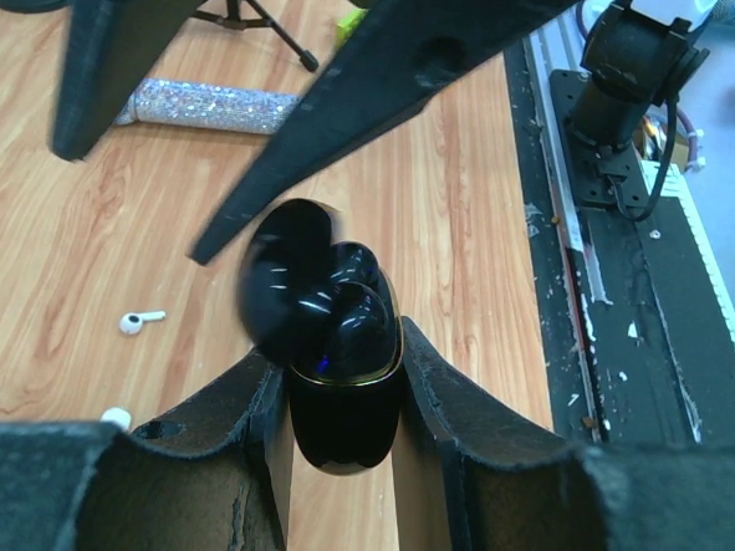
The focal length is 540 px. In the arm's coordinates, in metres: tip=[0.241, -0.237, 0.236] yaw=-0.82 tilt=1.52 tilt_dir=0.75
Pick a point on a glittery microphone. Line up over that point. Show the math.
Glittery microphone: at (168, 102)
Spot straight below the gripper: (346, 325)
Error right in the image ≈ -0.158 m
Error up in the image ≈ 0.328 m
Image right, in the arm's axes = (cos(yaw), sin(yaw)) = (cos(-0.82), sin(-0.82)) = (0.682, -0.731)
Image up, in the arm's axes = (-sin(yaw), cos(yaw)) = (0.731, 0.682)
Move = error right · image right + error up · image up = -0.158 · (0.682, -0.731) + 0.328 · (0.731, 0.682) = (0.132, 0.339) m
New position = tip + move = (0.241, -0.237) + (0.132, 0.339) = (0.373, 0.102) m
Distance to move = √(0.132² + 0.339²) = 0.364 m
Lined up to begin with (within 0.02 m)? 0.364 ≥ 0.02, so no
